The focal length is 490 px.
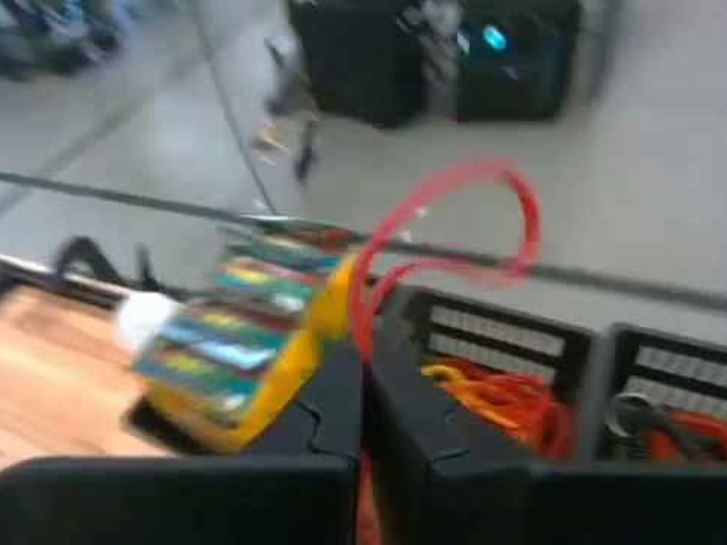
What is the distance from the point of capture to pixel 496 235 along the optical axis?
6.019ft

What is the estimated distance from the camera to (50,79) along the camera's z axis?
12.462 ft

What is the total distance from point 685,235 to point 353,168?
1.302 metres

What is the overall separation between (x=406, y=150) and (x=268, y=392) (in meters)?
2.199

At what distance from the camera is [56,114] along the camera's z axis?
10.769 feet

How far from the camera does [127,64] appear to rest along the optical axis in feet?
12.331

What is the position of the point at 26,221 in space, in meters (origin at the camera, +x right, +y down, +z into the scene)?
(-1.727, -0.261, 2.349)

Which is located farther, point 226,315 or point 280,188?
point 280,188

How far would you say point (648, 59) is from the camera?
2610 mm

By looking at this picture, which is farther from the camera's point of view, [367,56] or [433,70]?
[433,70]

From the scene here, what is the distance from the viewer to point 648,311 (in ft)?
5.016

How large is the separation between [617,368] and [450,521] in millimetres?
268

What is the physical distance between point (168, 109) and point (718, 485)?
345.3cm

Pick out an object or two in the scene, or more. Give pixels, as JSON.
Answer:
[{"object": "red rubber band", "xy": [447, 227]}]

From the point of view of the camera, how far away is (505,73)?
87.88 inches

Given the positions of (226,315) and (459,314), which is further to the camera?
(459,314)

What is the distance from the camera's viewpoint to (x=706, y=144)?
2.060 m

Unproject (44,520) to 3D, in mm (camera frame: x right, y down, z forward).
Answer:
(-23, 18, 32)
